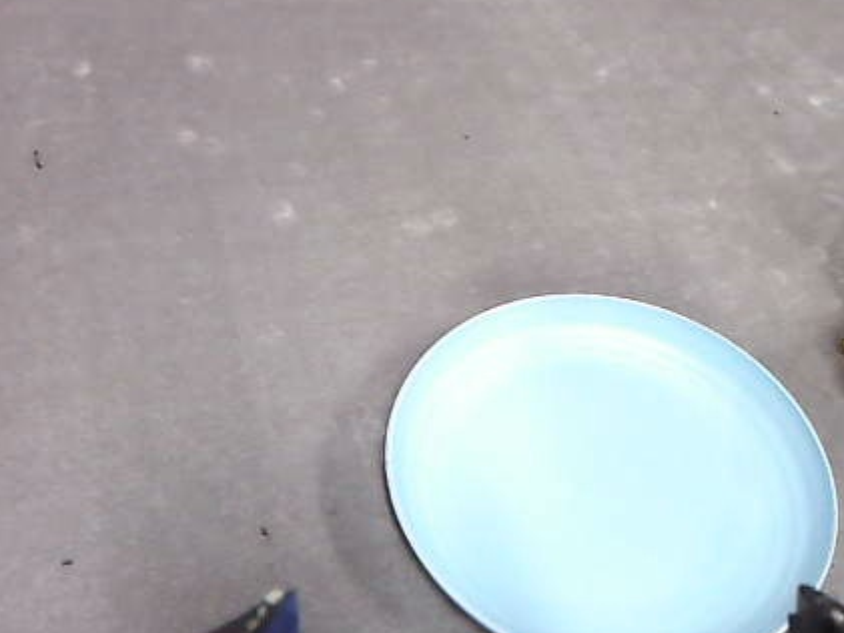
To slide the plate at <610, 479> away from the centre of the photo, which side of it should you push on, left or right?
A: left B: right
A
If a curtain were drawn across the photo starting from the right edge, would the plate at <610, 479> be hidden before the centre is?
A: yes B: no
A
